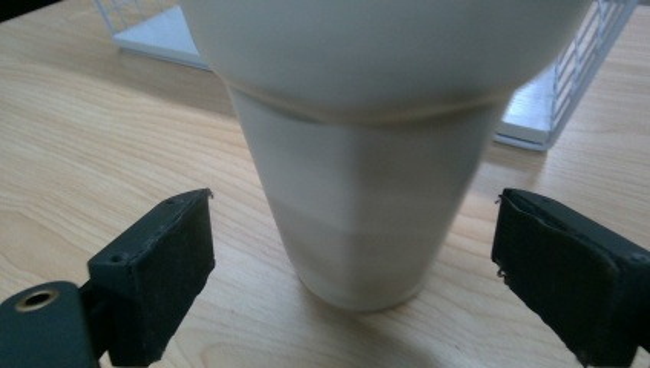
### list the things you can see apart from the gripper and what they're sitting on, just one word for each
cup, rack

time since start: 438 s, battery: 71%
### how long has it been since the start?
it's been 438 s since the start.

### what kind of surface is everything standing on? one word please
table

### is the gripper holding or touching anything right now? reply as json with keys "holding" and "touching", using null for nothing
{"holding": null, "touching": null}

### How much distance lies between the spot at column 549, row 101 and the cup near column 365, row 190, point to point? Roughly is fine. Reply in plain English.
Just about 199mm.

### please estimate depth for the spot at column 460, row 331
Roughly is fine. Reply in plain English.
Close to 137mm.

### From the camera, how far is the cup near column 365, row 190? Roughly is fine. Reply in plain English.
84mm, roughly.

